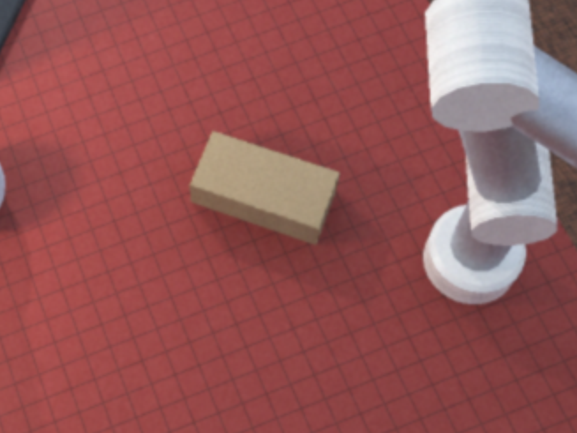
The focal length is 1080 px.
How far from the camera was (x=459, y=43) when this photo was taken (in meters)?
0.547

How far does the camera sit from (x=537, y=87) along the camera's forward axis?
21.65 inches

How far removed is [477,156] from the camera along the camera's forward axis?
0.638m

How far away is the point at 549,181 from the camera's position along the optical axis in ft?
2.323

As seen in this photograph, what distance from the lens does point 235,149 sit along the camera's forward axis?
836mm

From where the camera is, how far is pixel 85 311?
815mm
